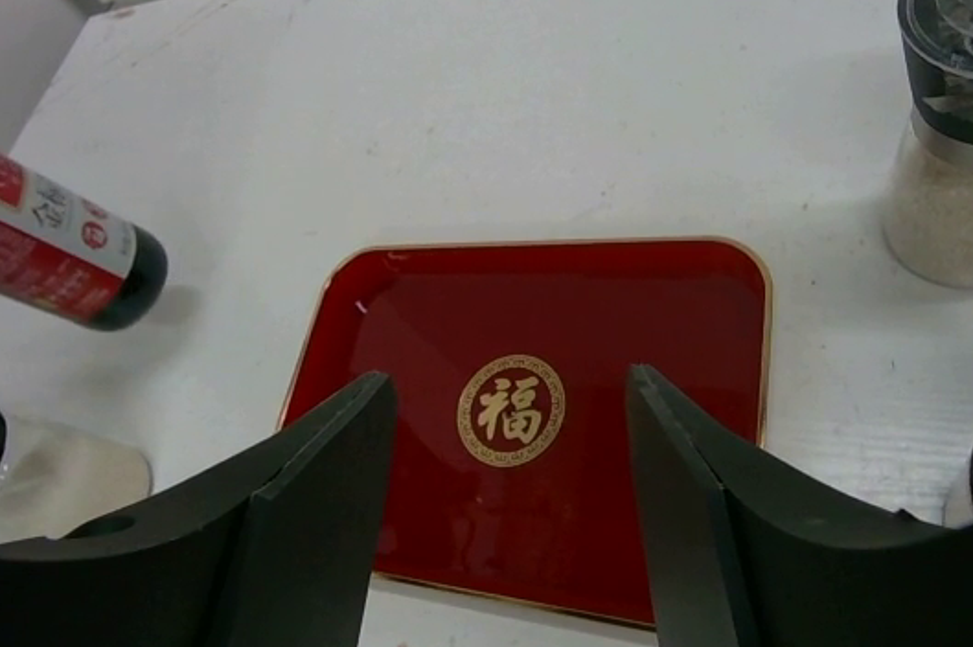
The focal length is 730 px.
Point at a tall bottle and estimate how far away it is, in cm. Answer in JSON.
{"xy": [24, 239], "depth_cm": 37.8}
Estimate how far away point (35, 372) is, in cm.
49.6
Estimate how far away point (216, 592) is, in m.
0.07
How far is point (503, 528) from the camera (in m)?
0.32
